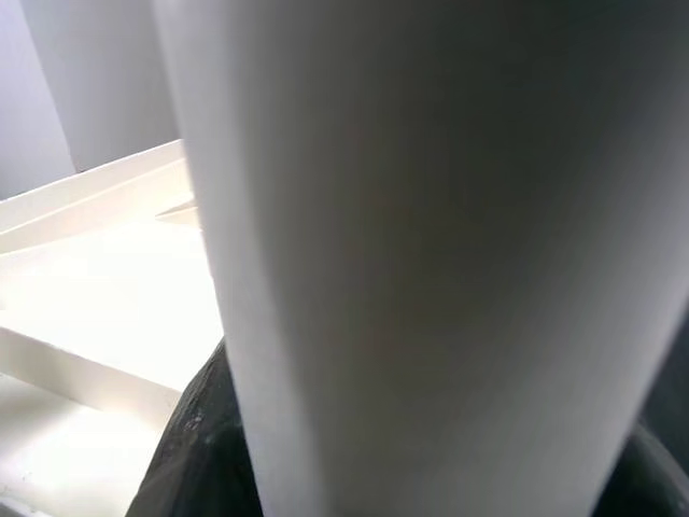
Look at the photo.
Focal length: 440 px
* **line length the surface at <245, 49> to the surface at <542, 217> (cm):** 3.7
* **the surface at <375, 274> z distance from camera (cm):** 5.1
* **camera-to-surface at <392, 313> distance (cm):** 5.3
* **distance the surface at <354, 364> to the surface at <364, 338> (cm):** 0.4
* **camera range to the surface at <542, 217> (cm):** 4.8
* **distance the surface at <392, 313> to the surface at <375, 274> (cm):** 0.6
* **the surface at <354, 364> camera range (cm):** 5.6
